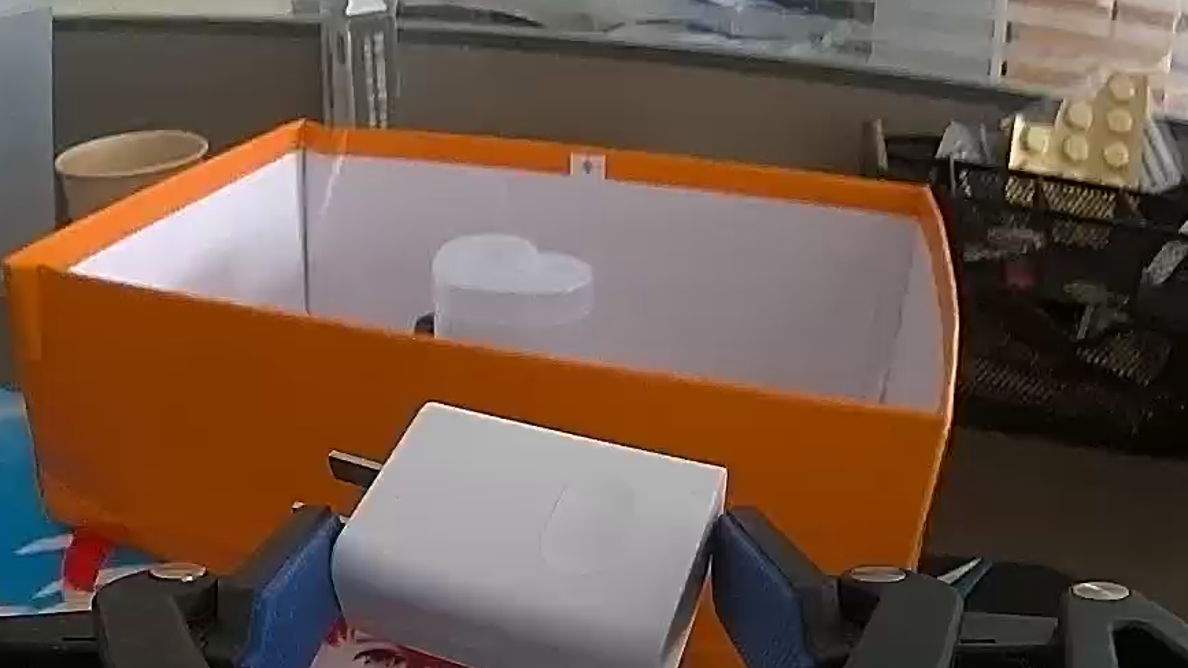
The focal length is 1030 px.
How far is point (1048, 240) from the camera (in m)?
0.384
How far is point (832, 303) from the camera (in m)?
0.404
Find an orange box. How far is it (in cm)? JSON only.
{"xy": [213, 334], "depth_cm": 27.1}
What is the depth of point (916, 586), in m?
0.093
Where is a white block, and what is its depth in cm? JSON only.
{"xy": [540, 557], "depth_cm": 12.9}
